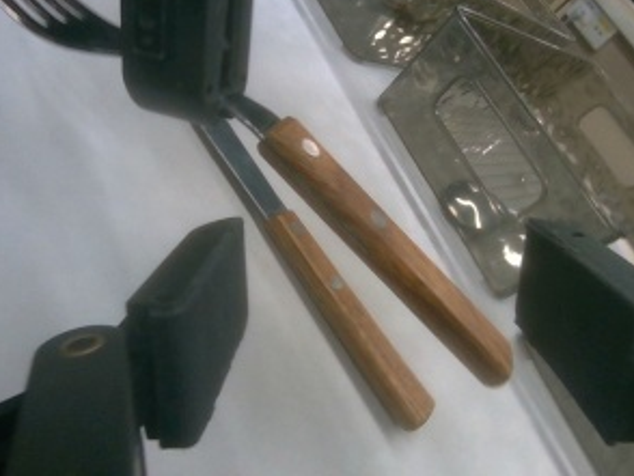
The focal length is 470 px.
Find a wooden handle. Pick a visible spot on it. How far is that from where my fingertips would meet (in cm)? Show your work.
Where the fingertips would meet: at (376, 253), depth ≈ 11.2 cm
Wooden handle: at (292, 149), depth ≈ 12.6 cm
Forward = object depth − fingertip depth = 12.6 − 11.2 = 1.4 cm
Right of the fingertips ≈ -2.2 cm
Down from the fingertips ≈ -2.7 cm
Straight-line distance = √(forward² + right² + down²) = √(1.4² + (-2.2)² + (-2.7)²) = 3.8 cm
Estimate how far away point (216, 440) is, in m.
0.143
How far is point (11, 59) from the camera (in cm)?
16.8
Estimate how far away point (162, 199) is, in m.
0.175
